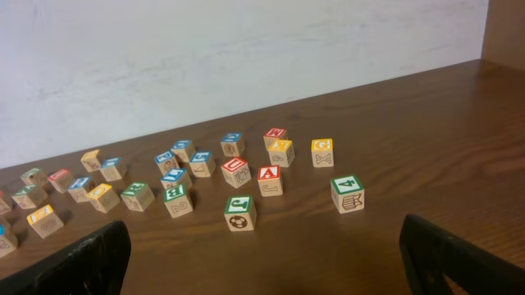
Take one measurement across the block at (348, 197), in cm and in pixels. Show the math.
Actual span ~ 4.2 cm
Endpoints: (344, 176), (351, 211)
Span in the image = sqrt((351 - 344)**2 + (211 - 176)**2) = 36 px
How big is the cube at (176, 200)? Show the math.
Actual span ~ 4.1 cm
Endpoints: (172, 187), (182, 215)
Span in the image = sqrt((182 - 172)**2 + (215 - 187)**2) = 30 px
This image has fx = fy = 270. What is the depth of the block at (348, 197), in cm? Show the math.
Distance = focal length * actual span / span in the image = 270 * 4.2 / 36 = 31.5 cm
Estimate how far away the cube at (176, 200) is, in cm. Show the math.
Distance = focal length * actual span / span in the image = 270 * 4.1 / 30 = 36.9 cm
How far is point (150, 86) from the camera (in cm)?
58.1
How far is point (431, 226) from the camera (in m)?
0.081
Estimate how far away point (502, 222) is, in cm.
26.2
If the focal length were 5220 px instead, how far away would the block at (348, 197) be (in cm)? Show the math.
Distance = focal length * actual span / span in the image = 5220 * 4.2 / 36 = 609.0 cm
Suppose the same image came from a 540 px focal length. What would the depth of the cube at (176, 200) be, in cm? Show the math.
Distance = focal length * actual span / span in the image = 540 * 4.1 / 30 = 73.8 cm
